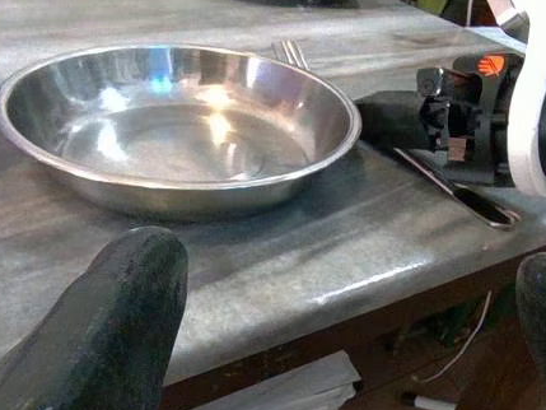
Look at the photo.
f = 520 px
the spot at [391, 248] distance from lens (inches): 9
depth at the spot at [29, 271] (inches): 7
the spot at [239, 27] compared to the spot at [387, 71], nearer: spot at [387, 71]
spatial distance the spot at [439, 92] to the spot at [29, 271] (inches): 7
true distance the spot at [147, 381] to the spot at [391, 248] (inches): 6
